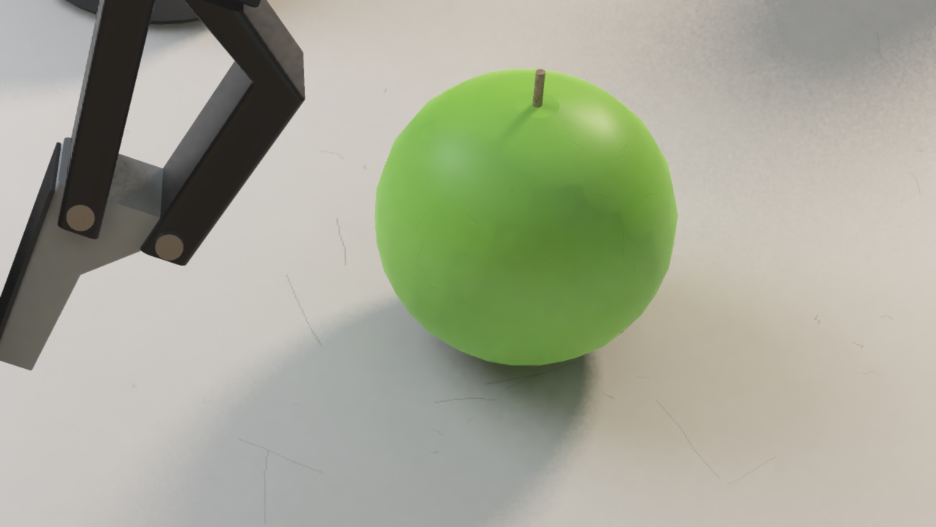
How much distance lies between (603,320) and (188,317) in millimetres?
114

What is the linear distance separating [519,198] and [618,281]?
0.03m

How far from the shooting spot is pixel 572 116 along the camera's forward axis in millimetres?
891

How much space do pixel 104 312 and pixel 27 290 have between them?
0.36 m

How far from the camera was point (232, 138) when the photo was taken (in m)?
0.56

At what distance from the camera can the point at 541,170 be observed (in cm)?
87.9

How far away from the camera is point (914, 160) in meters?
1.01

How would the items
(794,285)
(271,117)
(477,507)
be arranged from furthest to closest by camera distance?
(794,285)
(477,507)
(271,117)

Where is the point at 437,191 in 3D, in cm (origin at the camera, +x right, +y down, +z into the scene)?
(-0.8, -1.8, 88.4)

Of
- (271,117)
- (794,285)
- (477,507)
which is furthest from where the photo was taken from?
(794,285)

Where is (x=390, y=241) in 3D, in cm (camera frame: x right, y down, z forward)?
(-2.0, -0.5, 89.8)

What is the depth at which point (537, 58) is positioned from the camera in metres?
1.03

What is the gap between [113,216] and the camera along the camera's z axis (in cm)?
57.0

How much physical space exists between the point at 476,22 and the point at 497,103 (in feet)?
0.51

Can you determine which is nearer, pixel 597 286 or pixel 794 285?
pixel 597 286

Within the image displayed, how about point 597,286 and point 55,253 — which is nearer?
point 55,253

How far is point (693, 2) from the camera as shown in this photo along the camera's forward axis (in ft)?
3.48

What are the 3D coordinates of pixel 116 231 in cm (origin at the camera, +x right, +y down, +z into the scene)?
(-5.7, -0.5, 57.1)

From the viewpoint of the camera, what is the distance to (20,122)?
99.2cm

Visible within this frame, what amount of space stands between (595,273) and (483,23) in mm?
180

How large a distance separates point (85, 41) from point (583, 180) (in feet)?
0.67

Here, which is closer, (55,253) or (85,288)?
(55,253)

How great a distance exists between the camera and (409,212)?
0.89 m
